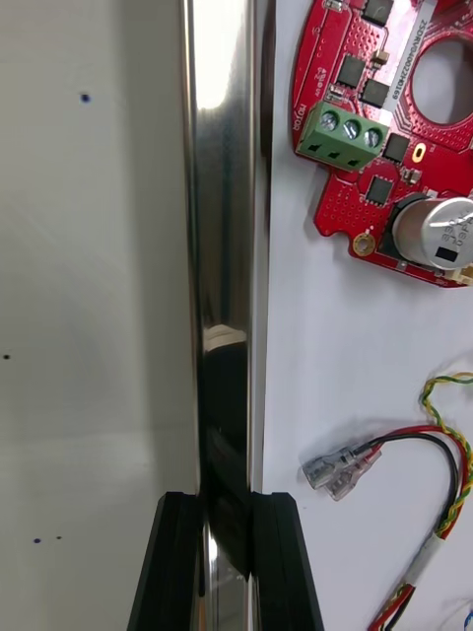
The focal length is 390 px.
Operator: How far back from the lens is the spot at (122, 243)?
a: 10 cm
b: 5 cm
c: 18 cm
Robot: a
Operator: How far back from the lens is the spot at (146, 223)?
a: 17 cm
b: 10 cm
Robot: b
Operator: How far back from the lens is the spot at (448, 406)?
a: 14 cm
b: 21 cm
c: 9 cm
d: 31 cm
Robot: a
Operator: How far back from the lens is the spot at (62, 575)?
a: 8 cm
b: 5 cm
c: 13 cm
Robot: c
